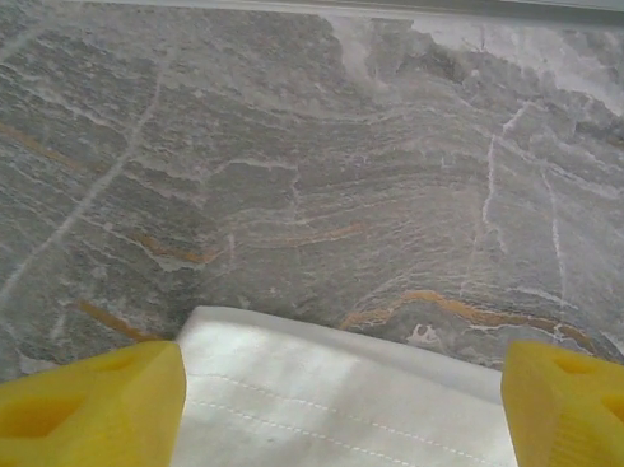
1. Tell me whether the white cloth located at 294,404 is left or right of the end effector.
Left.
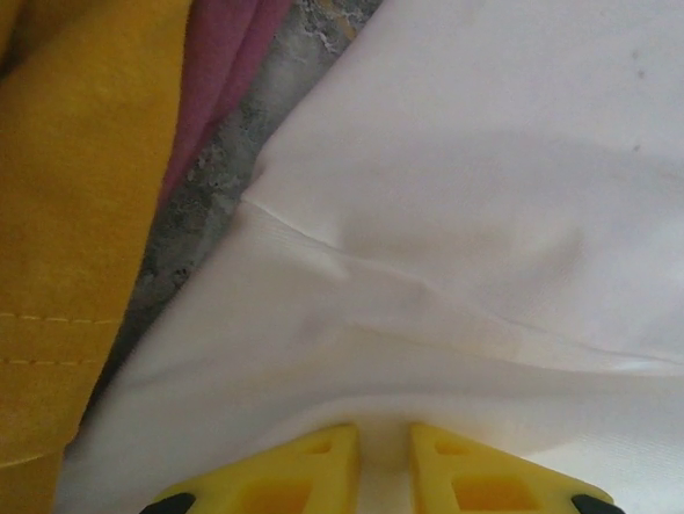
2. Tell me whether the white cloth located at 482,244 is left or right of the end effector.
Right.
